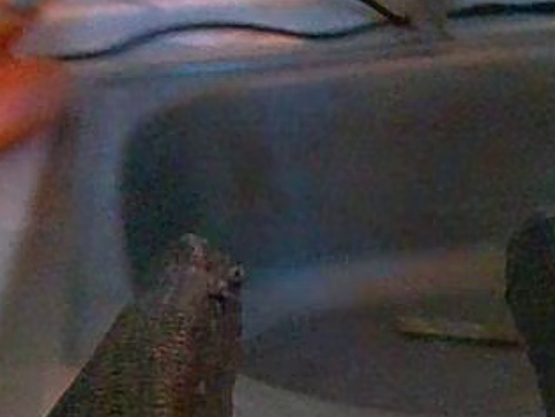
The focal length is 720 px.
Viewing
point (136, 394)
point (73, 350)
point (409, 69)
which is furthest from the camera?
point (409, 69)

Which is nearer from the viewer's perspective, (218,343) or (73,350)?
(218,343)

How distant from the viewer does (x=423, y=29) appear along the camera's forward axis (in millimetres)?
515

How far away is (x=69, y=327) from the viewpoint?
0.206 meters

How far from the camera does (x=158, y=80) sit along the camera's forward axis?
455 millimetres

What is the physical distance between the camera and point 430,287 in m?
0.521

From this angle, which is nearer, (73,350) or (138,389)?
(138,389)

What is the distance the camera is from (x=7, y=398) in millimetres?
176

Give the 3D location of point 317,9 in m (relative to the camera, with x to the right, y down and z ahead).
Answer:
(0.029, -0.146, 0.531)

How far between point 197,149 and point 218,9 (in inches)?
5.39

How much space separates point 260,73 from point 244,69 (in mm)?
11

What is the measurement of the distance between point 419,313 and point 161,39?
269mm

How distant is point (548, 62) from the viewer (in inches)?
19.57

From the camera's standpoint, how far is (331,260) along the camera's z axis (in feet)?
1.681

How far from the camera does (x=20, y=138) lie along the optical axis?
0.361 meters

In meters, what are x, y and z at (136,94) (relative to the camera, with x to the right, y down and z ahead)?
(-0.084, -0.068, 0.437)

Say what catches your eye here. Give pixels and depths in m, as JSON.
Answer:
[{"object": "small utensil", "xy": [456, 327], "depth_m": 0.483}]

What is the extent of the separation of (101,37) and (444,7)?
0.792ft
